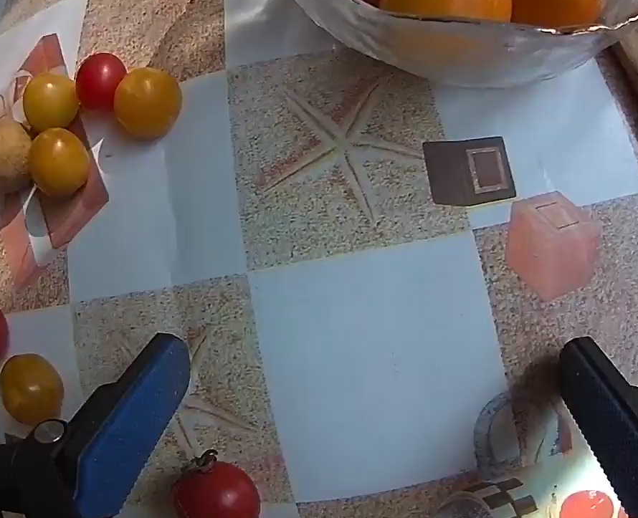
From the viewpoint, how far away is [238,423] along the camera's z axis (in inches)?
4.36

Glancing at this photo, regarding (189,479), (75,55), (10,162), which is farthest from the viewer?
(75,55)

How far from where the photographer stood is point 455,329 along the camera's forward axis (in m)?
0.109

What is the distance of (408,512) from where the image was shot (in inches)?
3.95

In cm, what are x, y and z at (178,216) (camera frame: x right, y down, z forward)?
(-4.1, -1.2, 12.5)

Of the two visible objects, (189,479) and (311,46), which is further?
(311,46)

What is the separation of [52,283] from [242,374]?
0.232 feet

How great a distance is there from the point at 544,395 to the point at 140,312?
0.113 metres

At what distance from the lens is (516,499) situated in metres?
0.097

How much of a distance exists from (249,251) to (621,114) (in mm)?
126

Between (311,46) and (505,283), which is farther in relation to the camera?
(311,46)

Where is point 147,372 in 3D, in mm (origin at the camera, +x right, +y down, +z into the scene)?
(-39, 26, 92)

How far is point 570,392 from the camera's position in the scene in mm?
95

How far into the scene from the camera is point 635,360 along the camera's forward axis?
10.0cm

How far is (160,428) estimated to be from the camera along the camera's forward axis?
9.6cm

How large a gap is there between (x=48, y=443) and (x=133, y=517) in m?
0.057

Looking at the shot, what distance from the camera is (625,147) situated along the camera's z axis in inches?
4.46

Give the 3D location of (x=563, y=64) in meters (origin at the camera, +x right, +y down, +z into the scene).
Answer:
(0.065, -0.051, 0.097)

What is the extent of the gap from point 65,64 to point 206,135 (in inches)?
3.15

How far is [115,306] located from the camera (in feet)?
0.398

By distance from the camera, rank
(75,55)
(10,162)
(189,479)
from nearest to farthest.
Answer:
(189,479) < (10,162) < (75,55)

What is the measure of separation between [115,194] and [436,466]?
0.121m

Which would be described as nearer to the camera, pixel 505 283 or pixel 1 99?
pixel 505 283
